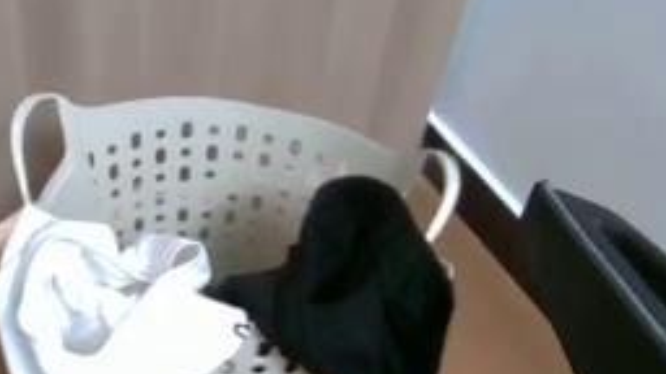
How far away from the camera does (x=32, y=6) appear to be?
108.9 centimetres

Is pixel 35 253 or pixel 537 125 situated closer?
pixel 35 253

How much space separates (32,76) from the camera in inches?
45.52

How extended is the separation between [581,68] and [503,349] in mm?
406

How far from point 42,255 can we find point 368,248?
1.039 ft

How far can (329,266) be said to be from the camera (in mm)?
822

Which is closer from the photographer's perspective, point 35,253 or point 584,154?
point 35,253

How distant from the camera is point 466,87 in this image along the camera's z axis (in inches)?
57.36

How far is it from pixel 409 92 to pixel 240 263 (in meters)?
0.458

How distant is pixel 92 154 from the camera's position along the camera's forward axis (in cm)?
100.6

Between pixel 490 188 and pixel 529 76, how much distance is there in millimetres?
195

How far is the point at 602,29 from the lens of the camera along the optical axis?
3.937ft

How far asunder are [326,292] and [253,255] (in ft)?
1.328

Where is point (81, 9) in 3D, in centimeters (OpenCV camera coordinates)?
(-32.6, -23.3, 108.5)

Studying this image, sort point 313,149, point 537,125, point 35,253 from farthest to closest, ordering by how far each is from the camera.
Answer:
point 537,125 > point 313,149 > point 35,253

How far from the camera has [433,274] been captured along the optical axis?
812 mm

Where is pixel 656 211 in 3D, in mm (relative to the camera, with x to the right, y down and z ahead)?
(395, 35, 1168)

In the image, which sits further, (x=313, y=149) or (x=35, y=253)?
(x=313, y=149)

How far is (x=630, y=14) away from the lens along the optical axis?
1.161 m

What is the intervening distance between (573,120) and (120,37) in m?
0.634

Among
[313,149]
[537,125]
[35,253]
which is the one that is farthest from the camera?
[537,125]

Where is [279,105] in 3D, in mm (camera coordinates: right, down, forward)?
(-90, -130, 1397)

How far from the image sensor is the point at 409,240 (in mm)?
835
